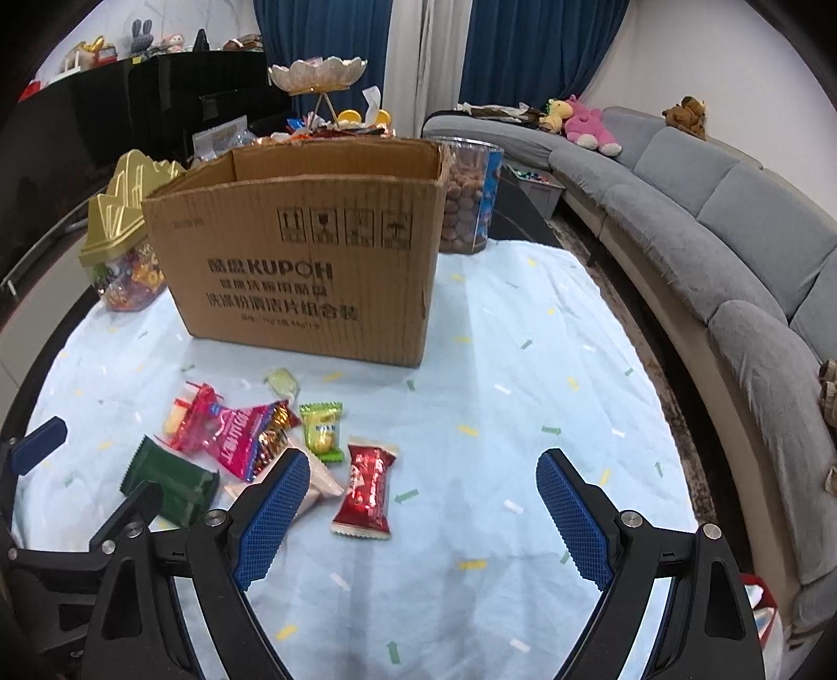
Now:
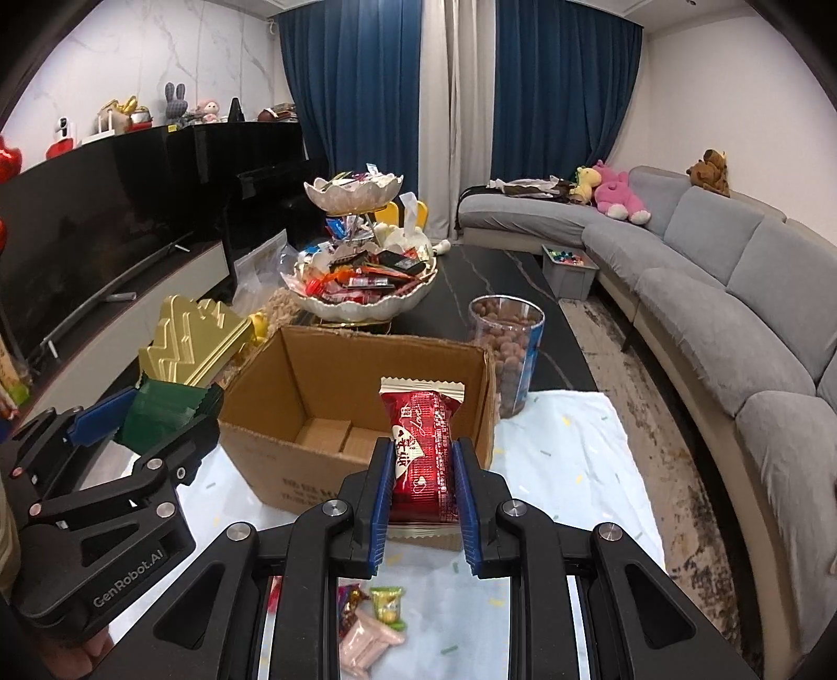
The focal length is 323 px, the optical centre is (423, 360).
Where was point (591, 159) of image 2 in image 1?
[564, 94]
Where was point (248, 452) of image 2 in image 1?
[176, 229]
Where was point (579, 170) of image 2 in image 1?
[551, 102]
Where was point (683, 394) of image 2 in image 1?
[651, 303]
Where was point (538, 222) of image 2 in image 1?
[504, 142]
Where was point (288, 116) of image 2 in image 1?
[254, 46]
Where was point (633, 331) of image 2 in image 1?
[598, 246]
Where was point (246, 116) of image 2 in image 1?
[211, 46]
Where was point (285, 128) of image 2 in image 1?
[250, 57]
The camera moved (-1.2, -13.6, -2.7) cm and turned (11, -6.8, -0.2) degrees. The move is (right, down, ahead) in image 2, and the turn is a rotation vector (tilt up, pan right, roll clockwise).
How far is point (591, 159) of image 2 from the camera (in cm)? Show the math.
Same point in image 1: (564, 94)
Lens distortion: too large to triangulate
Depth ≈ 197.8 cm
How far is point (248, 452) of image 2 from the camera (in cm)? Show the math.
Same point in image 1: (176, 229)
Lens distortion: too large to triangulate
Depth ≈ 23.3 cm
